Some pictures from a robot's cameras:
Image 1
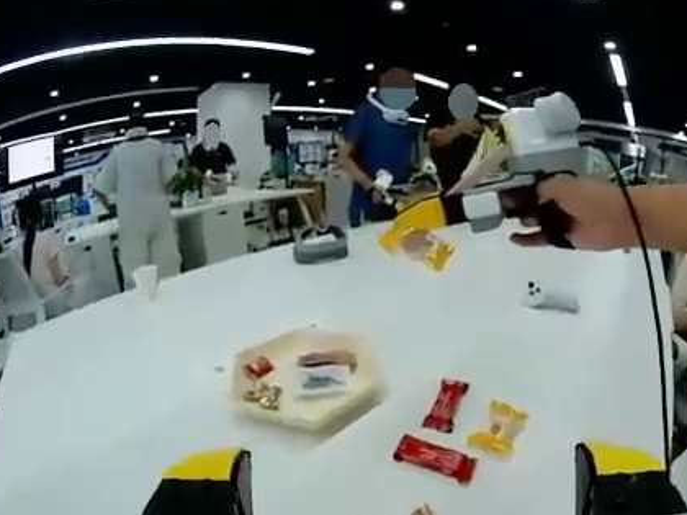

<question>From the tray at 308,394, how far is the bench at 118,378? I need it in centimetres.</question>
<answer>Approx. 35.3 cm.</answer>
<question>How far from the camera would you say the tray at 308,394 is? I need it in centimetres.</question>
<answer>Approx. 41.3 cm.</answer>
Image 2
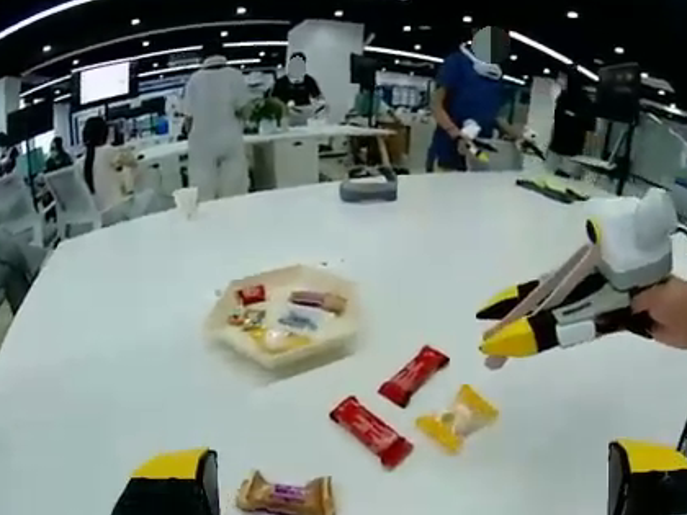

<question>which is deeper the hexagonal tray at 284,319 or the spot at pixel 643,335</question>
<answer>The hexagonal tray at 284,319.</answer>
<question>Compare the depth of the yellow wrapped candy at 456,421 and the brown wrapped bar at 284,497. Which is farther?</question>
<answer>The yellow wrapped candy.</answer>
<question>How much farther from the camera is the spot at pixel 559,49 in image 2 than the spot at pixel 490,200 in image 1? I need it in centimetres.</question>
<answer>383.8 cm.</answer>
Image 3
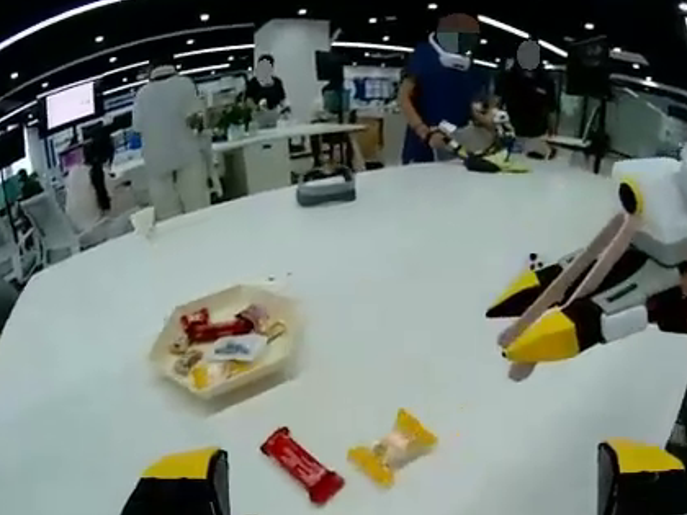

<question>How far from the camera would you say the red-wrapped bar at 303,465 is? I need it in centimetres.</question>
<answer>Approx. 26.8 cm.</answer>
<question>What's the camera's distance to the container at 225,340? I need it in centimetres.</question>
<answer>Approx. 43.1 cm.</answer>
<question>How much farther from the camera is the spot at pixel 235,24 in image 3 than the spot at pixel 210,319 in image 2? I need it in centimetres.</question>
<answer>424.0 cm.</answer>
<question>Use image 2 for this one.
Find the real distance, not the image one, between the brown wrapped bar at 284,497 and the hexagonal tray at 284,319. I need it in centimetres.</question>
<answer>Approx. 24.9 cm.</answer>
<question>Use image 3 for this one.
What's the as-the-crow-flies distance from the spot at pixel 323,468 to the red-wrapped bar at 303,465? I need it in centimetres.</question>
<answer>Approx. 1.8 cm.</answer>
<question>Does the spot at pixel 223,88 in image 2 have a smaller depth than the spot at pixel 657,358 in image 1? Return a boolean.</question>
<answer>False</answer>
